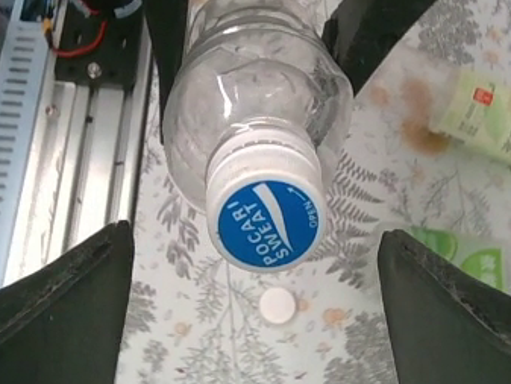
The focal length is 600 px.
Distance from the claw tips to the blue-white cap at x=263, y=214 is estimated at 0.4 inches.
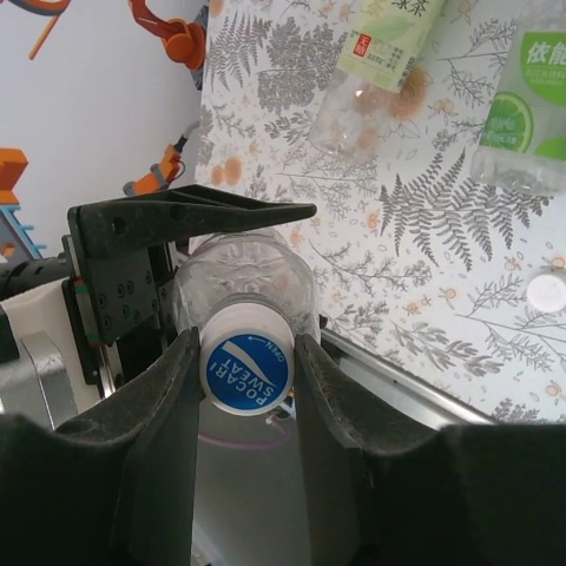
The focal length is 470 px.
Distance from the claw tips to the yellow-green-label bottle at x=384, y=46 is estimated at 13.1 inches.
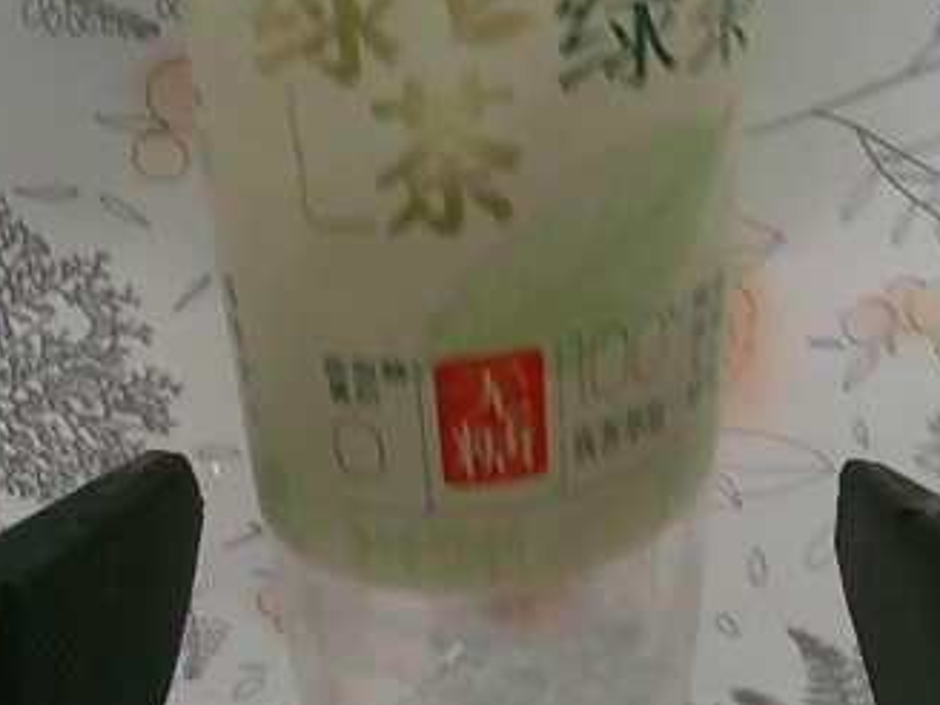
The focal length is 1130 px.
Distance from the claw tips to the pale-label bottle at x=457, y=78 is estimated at 2.5 inches.
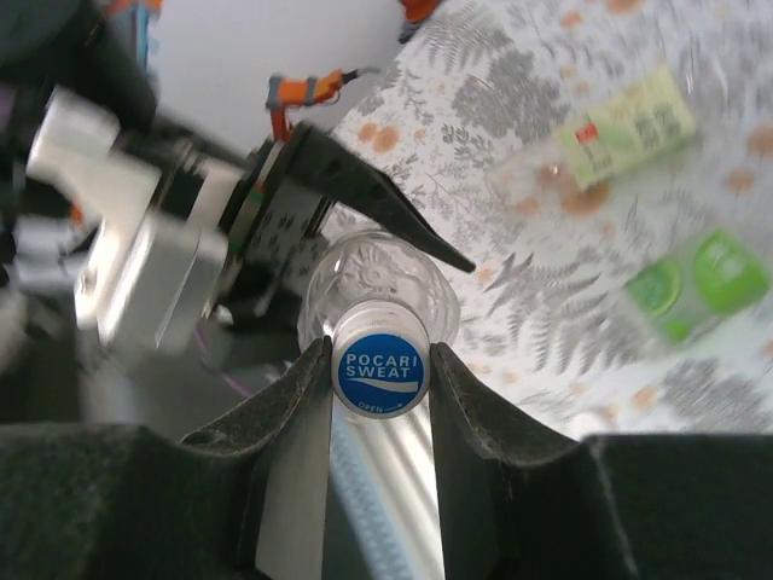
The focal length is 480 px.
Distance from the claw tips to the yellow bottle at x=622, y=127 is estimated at 13.8 inches.
